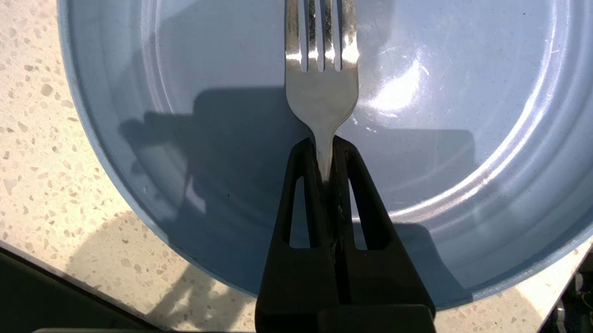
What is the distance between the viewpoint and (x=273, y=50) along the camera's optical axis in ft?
0.420

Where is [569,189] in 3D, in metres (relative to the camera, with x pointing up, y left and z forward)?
(-0.008, -0.096, 0.114)

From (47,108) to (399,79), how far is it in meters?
0.149

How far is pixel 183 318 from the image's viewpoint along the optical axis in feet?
0.475

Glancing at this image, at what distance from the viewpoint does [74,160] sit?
0.139 meters

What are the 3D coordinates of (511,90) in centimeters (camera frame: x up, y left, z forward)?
(3.0, -8.4, 12.7)

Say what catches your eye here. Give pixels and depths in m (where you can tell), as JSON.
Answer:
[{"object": "plate", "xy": [472, 107], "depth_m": 0.128}, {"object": "fork", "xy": [321, 82]}]

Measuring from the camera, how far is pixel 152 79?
4.95 inches

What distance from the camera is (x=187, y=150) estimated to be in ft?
0.424

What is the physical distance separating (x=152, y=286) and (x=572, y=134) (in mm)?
179

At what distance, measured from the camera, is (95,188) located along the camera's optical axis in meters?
0.140

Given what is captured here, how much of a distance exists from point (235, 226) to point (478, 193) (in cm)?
9.6

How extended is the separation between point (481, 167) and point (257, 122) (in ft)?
0.299

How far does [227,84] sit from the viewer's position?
0.429 ft

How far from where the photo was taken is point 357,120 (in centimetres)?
13.1
